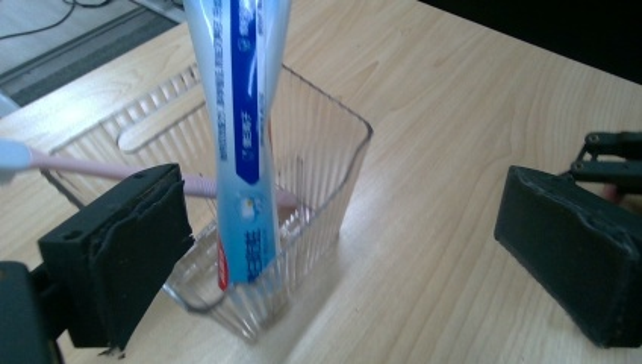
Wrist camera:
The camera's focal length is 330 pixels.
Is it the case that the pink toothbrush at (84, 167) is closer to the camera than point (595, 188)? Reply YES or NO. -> YES
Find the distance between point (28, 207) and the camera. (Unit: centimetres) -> About 24.0 centimetres.
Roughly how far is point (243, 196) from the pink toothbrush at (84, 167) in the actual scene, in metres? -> Straight line: 0.065 metres.
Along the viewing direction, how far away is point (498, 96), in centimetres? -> Maybe 33.6 centimetres.
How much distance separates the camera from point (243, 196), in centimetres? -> 15.5 centimetres, roughly.
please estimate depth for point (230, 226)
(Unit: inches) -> Looks like 6.3 inches.
